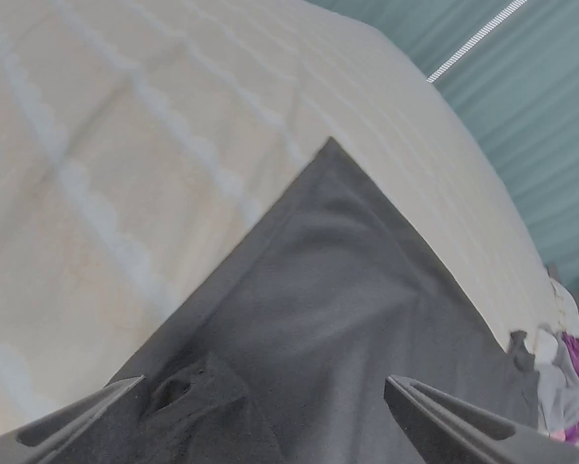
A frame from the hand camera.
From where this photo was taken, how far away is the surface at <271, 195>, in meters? 0.174 m.
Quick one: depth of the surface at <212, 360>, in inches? 4.2 in.
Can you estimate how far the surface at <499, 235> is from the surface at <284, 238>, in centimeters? 59.5 cm.
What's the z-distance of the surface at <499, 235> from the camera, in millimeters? 499 mm.
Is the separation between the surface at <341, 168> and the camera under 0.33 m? Yes.
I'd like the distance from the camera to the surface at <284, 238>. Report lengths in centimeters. 16.2 cm.
